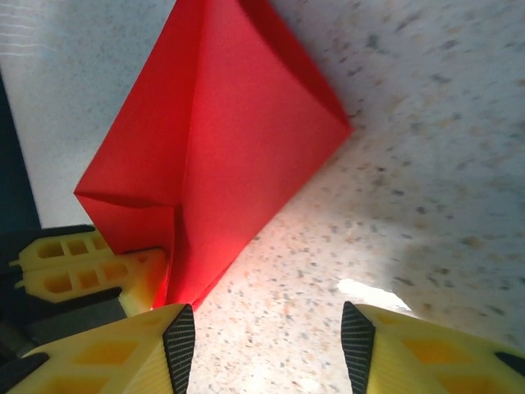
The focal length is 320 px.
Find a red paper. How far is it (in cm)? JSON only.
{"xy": [230, 118], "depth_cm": 11.9}
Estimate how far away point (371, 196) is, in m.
0.097
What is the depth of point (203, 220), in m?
0.147
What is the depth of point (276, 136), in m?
0.111
